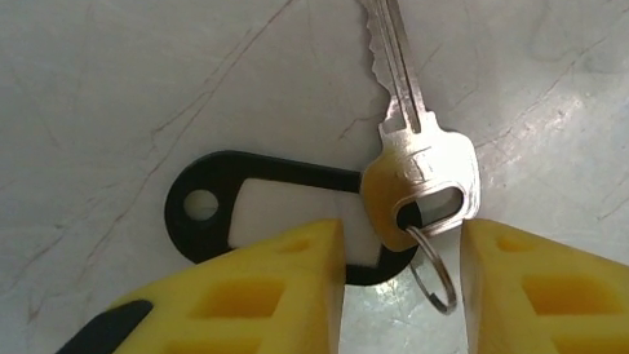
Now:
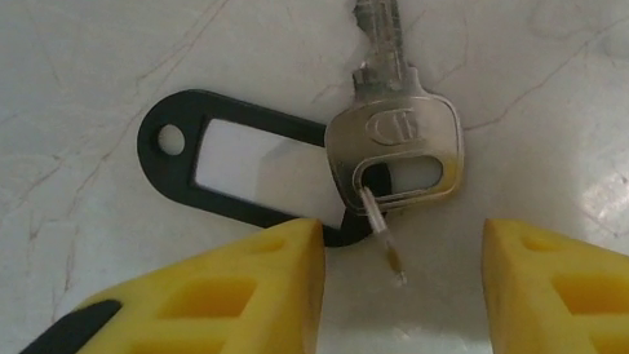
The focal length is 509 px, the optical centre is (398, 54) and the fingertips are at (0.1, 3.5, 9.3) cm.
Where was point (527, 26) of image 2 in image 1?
[527, 52]
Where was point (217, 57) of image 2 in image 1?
[241, 102]
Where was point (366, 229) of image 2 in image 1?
[400, 264]
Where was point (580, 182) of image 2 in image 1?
[571, 181]
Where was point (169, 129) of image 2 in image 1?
[199, 194]
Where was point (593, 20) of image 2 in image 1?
[577, 42]
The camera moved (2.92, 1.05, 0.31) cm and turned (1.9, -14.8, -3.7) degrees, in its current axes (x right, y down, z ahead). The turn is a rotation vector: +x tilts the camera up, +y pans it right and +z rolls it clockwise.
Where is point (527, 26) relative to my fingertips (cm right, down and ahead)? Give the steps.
In image 1: (527, 52)
Lens distortion: small
Without the rotation = (527, 52) rotated by (-1.9, 14.8, 3.7) degrees = (680, 83)
Parallax in x = 680 - 527 = 153 px
Pixels from centre = 680 - 398 = 282 px
Depth = (focal length * move right - pixels from centre * move ahead) / parallax = (509 * 2.92 - 282 * 0.31) / 153 = (1486.28 - 87.42) / 153 = 1398.86 / 153 = 9.1 cm
Right of the camera = (x - centre x) * depth / focal length = (527 - 398) * 9.1 / 509 = 2.3 cm
Down from the camera = (y - centre y) * depth / focal length = (26 - 54) * 9.1 / 509 = -0.5 cm
From the fingertips = (right, down, depth) - fingertips = (2.3, -0.5, 9.1) - (0.1, 3.5, 9.3) = (2.2, -4.0, -0.2) cm
Would the fingertips close on that exact spot? no
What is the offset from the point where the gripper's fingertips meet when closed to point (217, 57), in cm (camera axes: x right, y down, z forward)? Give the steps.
In image 1: (241, 102)
Lens distortion: small
Without the rotation = (241, 102) rotated by (-1.9, 14.8, 3.7) degrees = (374, 111)
Parallax in x = 374 - 217 = 157 px
Pixels from centre = 374 - 398 = -24 px
Depth = (focal length * move right - pixels from centre * move ahead) / parallax = (509 * 2.92 - (-24) * 0.31) / 157 = (1486.28 - (-7.44)) / 157 = 1493.72 / 157 = 9.5 cm
Right of the camera = (x - centre x) * depth / focal length = (217 - 398) * 9.5 / 509 = -3.4 cm
Down from the camera = (y - centre y) * depth / focal length = (57 - 54) * 9.5 / 509 = 0.1 cm
From the fingertips = (right, down, depth) - fingertips = (-3.4, 0.1, 9.5) - (0.1, 3.5, 9.3) = (-3.5, -3.4, 0.2) cm
Would the fingertips close on that exact spot? no
